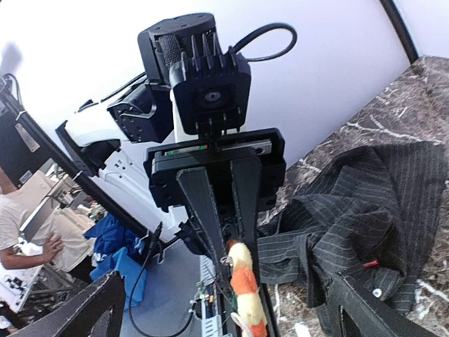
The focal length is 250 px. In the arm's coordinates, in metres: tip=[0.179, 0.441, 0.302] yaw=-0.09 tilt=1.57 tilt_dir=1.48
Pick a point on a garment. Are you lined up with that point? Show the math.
Garment: at (325, 236)
Going straight down, the gripper lands at: (257, 309)
Offset right in the picture: about 0.022 m
Offset up in the picture: about 0.156 m
Picture right, in the arm's axes = (cos(yaw), sin(yaw)) = (cos(-0.09), sin(-0.09)) = (0.996, -0.090)
Picture up, in the arm's axes = (-sin(yaw), cos(yaw)) = (0.090, 0.996)
Move = offset right * picture right + offset up * picture up = 0.022 * (0.996, -0.090) + 0.156 * (0.090, 0.996) = (0.036, 0.153) m
New position = tip + move = (0.179, 0.441) + (0.036, 0.153) = (0.215, 0.594) m
Distance to move = sqrt(0.036^2 + 0.153^2) = 0.157 m
Lined up (within 0.02 m)? 0.157 >= 0.02, so no
